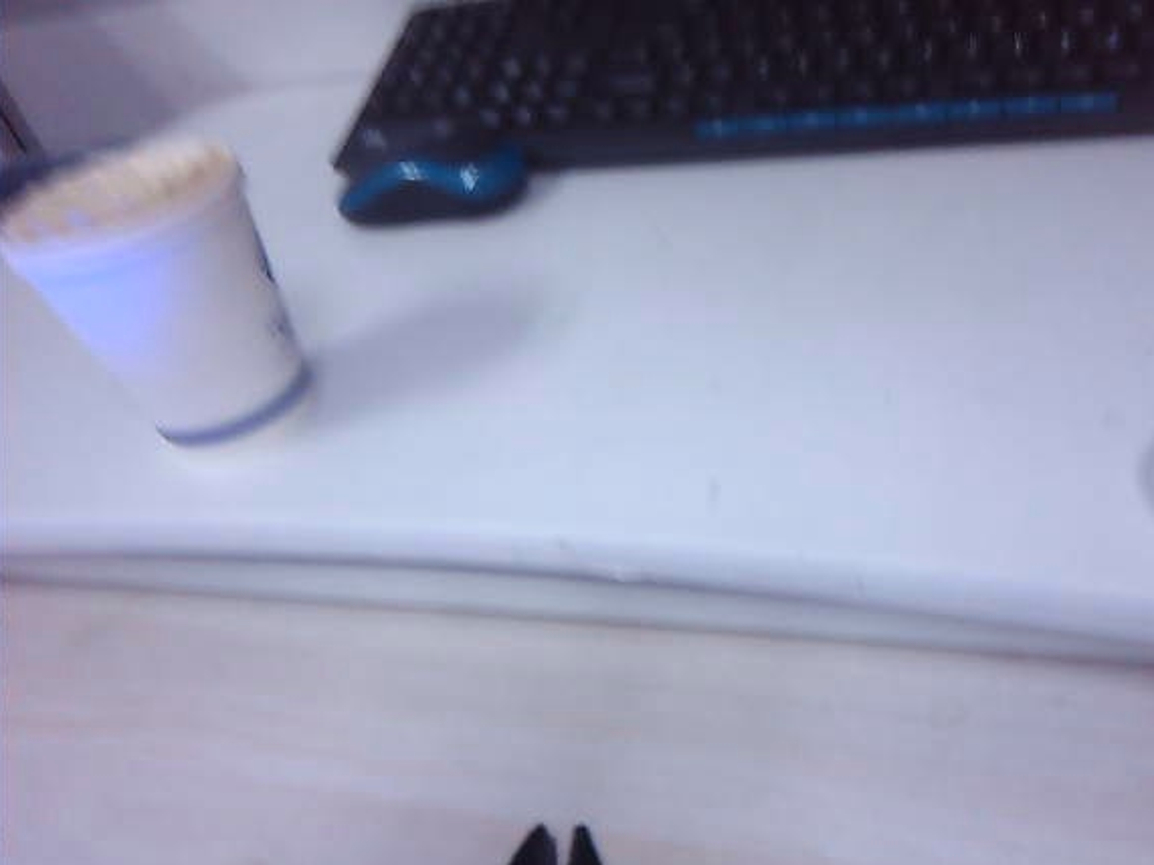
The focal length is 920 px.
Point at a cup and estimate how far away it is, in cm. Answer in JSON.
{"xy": [166, 304], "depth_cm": 27.8}
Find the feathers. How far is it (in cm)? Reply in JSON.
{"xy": [122, 186], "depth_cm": 30.3}
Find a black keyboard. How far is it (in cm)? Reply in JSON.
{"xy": [801, 69], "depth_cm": 43.3}
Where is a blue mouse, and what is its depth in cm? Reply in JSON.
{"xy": [429, 182], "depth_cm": 43.1}
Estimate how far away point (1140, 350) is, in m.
0.283
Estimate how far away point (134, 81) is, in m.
0.711
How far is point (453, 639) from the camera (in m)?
0.328
